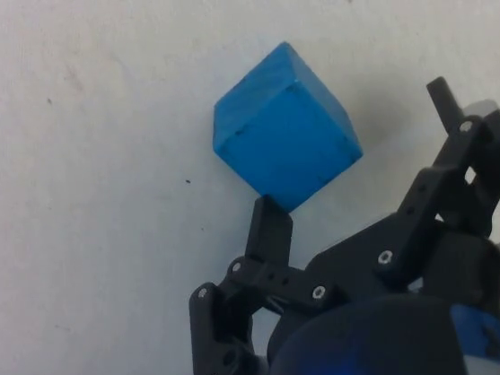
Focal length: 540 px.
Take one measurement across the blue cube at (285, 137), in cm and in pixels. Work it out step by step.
Real size ≈ 6.6 cm
Edges: (238, 83), (326, 184)
Size in pixels = √((326 − 238)² + (184 − 83)²) = 134 px
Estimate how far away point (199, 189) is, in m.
0.31
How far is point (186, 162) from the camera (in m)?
0.29
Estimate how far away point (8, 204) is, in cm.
29.9
